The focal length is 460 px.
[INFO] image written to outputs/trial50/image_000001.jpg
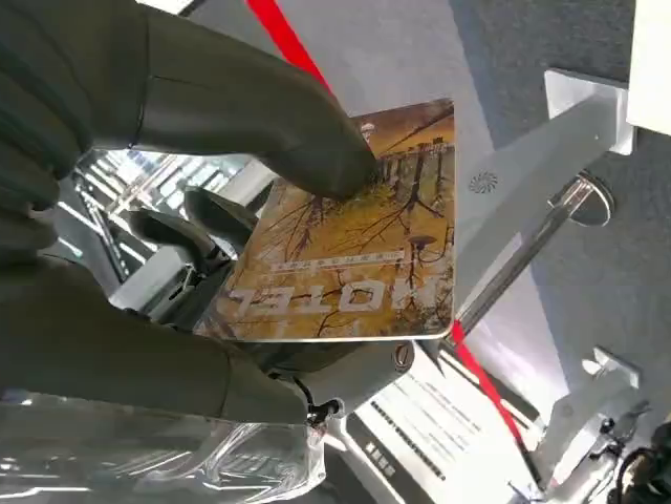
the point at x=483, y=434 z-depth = 22.4 feet
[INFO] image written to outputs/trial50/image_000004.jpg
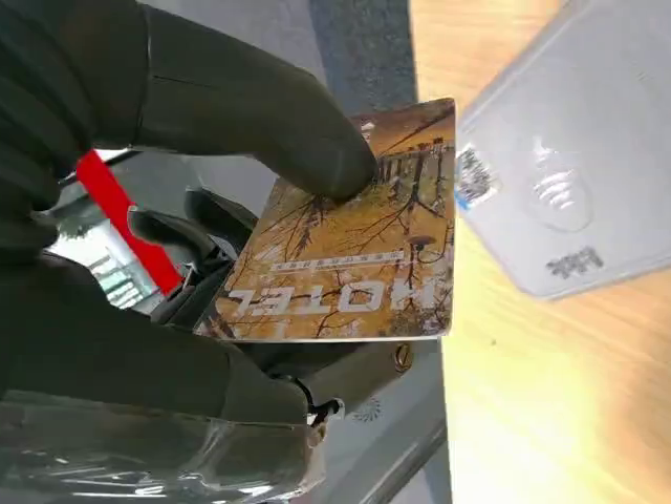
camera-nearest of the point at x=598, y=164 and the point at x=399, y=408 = the point at x=598, y=164
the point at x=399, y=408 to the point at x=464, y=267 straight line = 4.0 feet
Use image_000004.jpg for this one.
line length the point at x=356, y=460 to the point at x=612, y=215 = 4.2 feet
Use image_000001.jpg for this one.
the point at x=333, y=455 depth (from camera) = 24.4 feet
